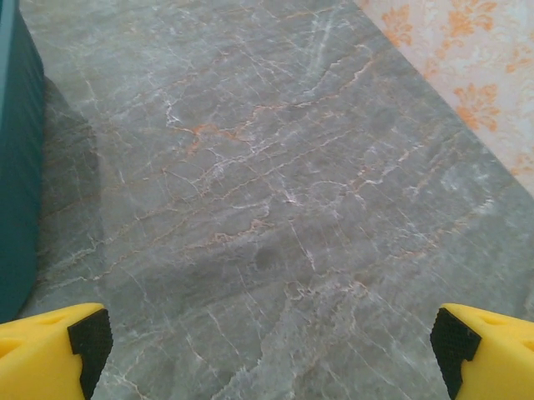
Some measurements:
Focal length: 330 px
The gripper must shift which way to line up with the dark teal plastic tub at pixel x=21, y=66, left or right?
left
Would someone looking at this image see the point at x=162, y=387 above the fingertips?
no
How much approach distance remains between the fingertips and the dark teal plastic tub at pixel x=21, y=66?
about 0.124 m
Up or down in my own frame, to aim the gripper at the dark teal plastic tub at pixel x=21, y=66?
up
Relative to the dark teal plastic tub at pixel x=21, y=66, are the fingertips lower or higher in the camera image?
lower
